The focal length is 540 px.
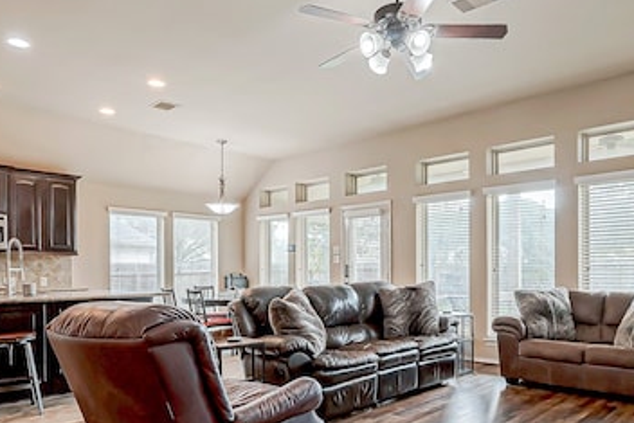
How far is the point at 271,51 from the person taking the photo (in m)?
4.91

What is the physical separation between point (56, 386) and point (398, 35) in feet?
14.2

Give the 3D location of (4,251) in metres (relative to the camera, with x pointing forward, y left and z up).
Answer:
(6.93, 4.13, -0.52)

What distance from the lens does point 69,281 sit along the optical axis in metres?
7.78

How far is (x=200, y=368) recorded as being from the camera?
7.37ft

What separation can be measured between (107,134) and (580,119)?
5989mm

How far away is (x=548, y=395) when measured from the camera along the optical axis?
5117mm

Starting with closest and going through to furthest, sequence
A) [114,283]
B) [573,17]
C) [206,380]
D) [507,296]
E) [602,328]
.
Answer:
[206,380]
[573,17]
[602,328]
[507,296]
[114,283]

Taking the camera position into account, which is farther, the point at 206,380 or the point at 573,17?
the point at 573,17

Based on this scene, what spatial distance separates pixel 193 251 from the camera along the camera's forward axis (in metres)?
9.57

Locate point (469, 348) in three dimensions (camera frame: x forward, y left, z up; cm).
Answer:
(641, -177, -161)

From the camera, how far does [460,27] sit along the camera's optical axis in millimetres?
3356

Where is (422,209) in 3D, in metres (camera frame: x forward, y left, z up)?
(7.55, -1.44, 0.02)

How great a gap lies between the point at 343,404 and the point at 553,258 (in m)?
3.32

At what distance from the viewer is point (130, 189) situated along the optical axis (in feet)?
28.4

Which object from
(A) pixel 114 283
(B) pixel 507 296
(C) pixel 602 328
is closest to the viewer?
(C) pixel 602 328

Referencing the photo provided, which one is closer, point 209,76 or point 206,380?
point 206,380

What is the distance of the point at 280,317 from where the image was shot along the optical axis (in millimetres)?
4483

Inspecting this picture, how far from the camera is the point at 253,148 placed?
347 inches

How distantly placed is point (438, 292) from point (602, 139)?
2.67m

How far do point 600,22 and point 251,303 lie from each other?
3682mm

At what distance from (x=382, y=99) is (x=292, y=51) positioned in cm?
182

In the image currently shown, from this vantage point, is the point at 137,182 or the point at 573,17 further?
the point at 137,182
